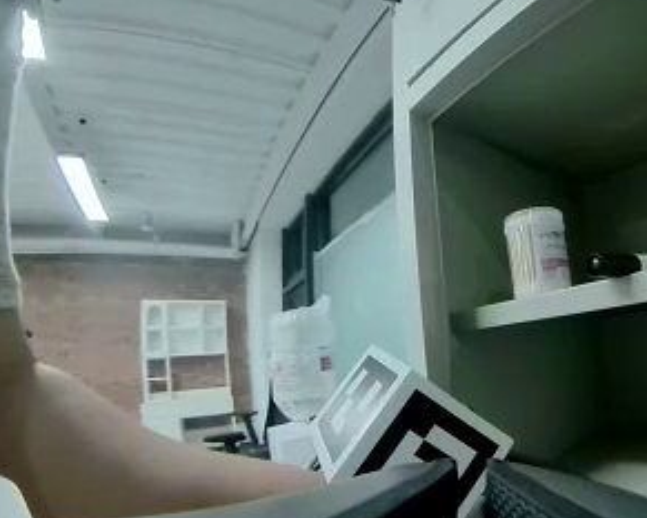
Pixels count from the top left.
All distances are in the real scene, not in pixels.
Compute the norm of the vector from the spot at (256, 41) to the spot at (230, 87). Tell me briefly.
Roughly 461 mm.
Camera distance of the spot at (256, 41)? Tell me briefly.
2031 mm.
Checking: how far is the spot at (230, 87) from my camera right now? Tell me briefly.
2413 mm or so.
